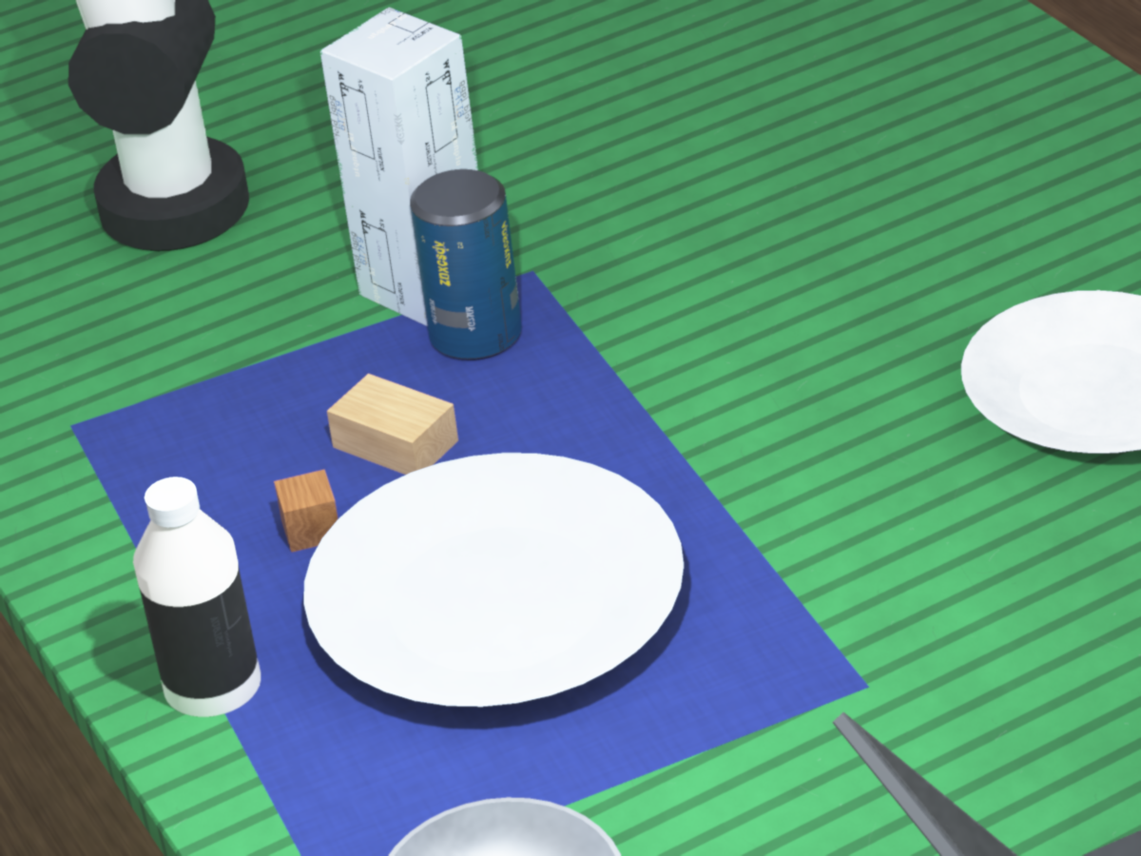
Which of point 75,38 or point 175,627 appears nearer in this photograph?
point 175,627

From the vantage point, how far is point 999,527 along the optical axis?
189.6 centimetres

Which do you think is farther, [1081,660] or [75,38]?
[75,38]

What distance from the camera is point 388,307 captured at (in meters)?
2.140

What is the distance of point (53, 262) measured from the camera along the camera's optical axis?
2.225 m

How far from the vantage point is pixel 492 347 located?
2075 mm

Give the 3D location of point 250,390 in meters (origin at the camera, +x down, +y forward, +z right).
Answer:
(-0.026, 2.078, -0.224)

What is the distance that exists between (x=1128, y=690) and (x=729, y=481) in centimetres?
31.7

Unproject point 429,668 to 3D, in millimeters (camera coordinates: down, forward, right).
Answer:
(148, 1830, -87)

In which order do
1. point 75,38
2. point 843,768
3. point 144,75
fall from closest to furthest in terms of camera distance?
1. point 843,768
2. point 144,75
3. point 75,38

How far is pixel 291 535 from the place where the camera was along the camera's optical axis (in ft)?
6.330

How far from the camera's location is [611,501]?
192.1 centimetres

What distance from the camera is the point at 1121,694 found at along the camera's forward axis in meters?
1.769

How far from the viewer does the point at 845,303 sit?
2.098 meters

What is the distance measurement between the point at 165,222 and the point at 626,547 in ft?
1.669

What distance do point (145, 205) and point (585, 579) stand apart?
1.734 feet

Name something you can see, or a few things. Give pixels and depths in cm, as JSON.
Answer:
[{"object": "plate", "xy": [493, 579], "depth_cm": 189.3}]

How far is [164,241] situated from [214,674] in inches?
20.04
